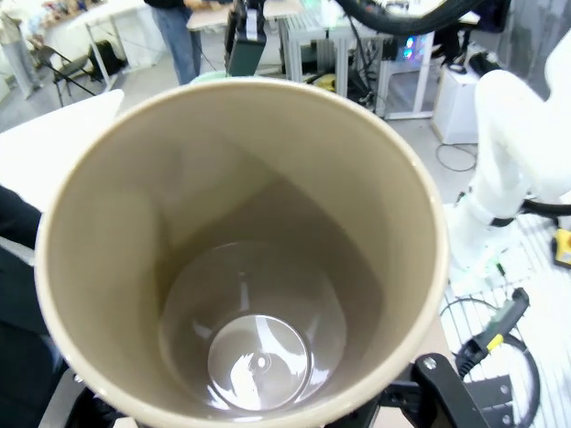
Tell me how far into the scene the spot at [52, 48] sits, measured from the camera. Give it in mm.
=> It's about 2512 mm away.
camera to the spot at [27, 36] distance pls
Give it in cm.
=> 258.5 cm, roughly.
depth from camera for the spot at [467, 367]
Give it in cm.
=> That's 50.6 cm.
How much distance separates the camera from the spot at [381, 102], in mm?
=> About 2028 mm from the camera.
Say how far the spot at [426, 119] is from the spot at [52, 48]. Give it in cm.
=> approx 357.7 cm
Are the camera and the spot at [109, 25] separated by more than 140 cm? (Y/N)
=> Y
